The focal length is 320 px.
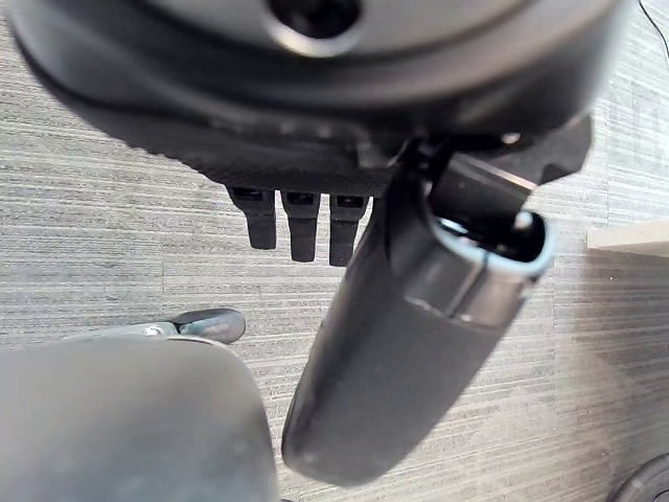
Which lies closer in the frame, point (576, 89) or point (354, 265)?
point (576, 89)

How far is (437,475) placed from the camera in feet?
2.477

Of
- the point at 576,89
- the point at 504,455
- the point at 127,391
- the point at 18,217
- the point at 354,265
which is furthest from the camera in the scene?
the point at 504,455

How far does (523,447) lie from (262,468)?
979mm

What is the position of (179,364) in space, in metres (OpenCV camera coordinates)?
(-0.078, 0.047, 0.147)

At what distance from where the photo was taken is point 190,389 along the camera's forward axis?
133 mm

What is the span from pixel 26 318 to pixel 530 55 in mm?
729

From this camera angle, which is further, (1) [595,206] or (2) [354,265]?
(1) [595,206]

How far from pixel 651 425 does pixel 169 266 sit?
1519mm

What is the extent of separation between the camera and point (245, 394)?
0.483ft

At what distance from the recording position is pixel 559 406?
0.901 metres

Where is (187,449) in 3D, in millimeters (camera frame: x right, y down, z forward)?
(-54, 63, 108)

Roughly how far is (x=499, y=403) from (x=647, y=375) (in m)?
0.639

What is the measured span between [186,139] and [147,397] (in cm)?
11.3

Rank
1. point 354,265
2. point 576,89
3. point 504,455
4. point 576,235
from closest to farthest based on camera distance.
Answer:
point 576,89 → point 354,265 → point 504,455 → point 576,235

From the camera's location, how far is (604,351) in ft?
3.202

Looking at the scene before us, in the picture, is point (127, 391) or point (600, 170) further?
point (600, 170)

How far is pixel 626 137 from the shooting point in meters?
1.088

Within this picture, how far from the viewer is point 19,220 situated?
1.686 feet

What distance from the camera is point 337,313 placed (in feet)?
0.241

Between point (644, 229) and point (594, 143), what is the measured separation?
35.5cm

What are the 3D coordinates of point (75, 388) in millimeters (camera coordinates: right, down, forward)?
(-103, 48, 120)

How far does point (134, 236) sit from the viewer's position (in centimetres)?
56.8
